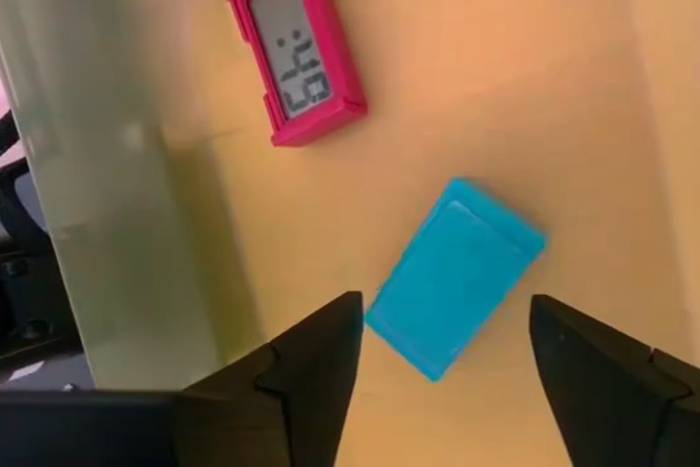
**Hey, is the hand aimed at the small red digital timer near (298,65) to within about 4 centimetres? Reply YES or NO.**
NO

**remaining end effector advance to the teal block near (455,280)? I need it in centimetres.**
Looking down the gripper's axis, the fingertips are behind the teal block near (455,280) by 2.5 centimetres.

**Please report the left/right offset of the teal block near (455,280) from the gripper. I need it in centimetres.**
The lateral offset of the teal block near (455,280) from the gripper fingertips is 0.6 centimetres to the right.

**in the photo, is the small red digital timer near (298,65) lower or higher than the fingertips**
The small red digital timer near (298,65) is higher in the photo.

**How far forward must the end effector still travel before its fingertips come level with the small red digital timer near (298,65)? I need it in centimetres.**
Ignoring sideways offset, the small red digital timer near (298,65) is ahead of the fingertips along the tool axis by 6.4 centimetres.

